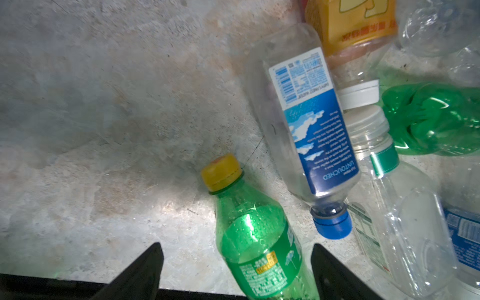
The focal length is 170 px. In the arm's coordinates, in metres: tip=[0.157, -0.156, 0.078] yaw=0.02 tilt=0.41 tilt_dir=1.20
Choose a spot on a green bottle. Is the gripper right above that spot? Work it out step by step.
Green bottle: pixel (257, 242)
Where the gripper would land: (229, 228)
Offset right in the picture ~ 0.018 m
Offset up in the picture ~ -0.006 m
Picture right, in the arm's axes = (cos(yaw), sin(yaw)) = (cos(0.02), sin(0.02)) = (1.000, 0.020)
Picture up, in the arm's axes = (-sin(yaw), cos(yaw)) = (-0.020, 1.000)
Move = offset right * picture right + offset up * picture up = 0.018 * (1.000, 0.020) + (-0.006) * (-0.020, 1.000) = (0.018, -0.006) m
Target = tip + move = (0.157, -0.156) + (0.018, -0.006) = (0.175, -0.162) m
Length of the move = sqrt(0.018**2 + (-0.006)**2) = 0.019 m
Lined up (within 0.02 m)? 0.019 < 0.02, so yes
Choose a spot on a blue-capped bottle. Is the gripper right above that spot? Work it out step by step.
Blue-capped bottle: pixel (292, 95)
Where the gripper would land: (229, 228)
Offset right in the picture ~ 0.043 m
Offset up in the picture ~ 0.086 m
Picture right, in the arm's axes = (cos(yaw), sin(yaw)) = (cos(0.02), sin(0.02)) = (1.000, 0.020)
Picture up, in the arm's axes = (-sin(yaw), cos(yaw)) = (-0.020, 1.000)
Move = offset right * picture right + offset up * picture up = 0.043 * (1.000, 0.020) + 0.086 * (-0.020, 1.000) = (0.041, 0.087) m
Target = tip + move = (0.157, -0.156) + (0.041, 0.087) = (0.198, -0.069) m
Length of the move = sqrt(0.041**2 + 0.087**2) = 0.096 m
Lined up (within 0.02 m)? 0.096 >= 0.02, so no
